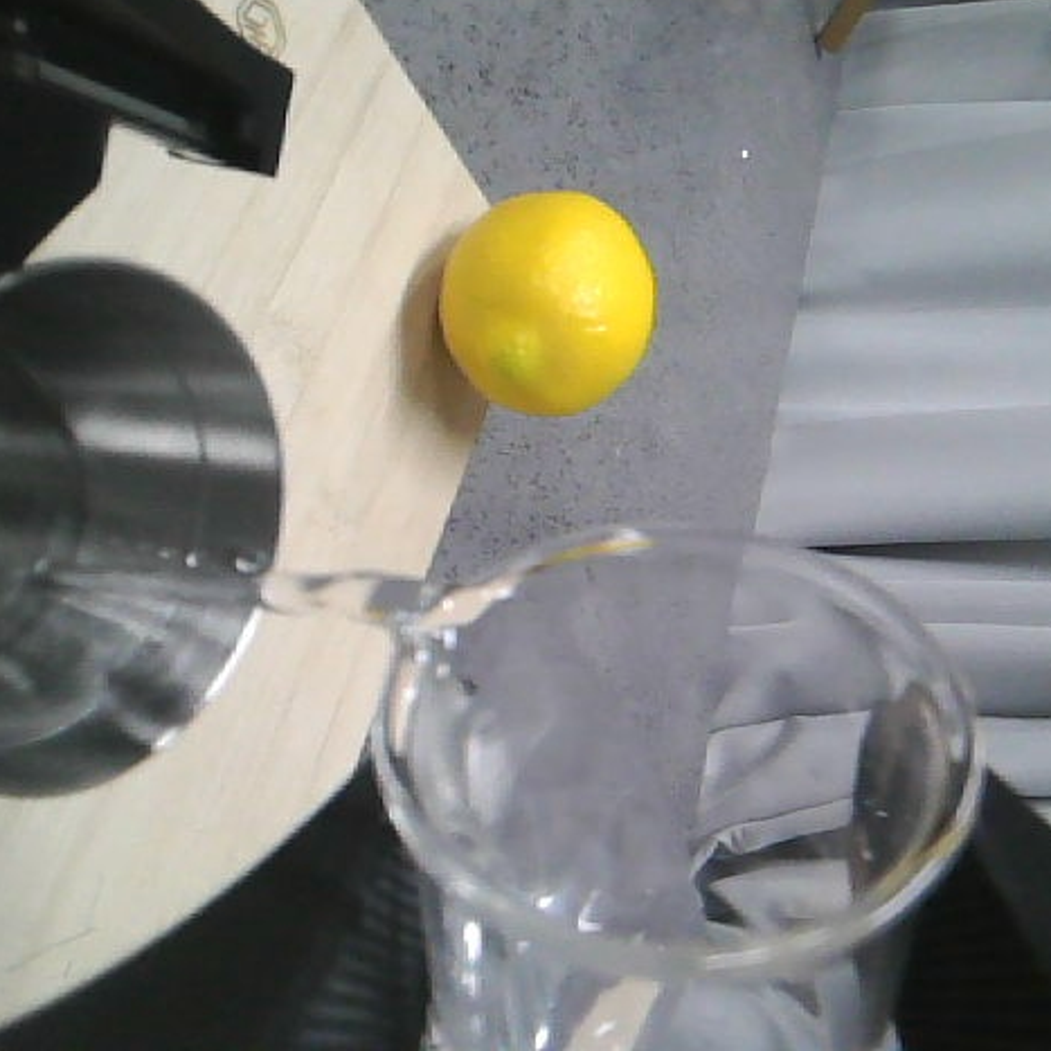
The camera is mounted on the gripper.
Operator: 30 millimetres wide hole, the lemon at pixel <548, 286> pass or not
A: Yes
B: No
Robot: B
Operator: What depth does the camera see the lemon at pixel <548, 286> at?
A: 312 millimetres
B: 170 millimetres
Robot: A
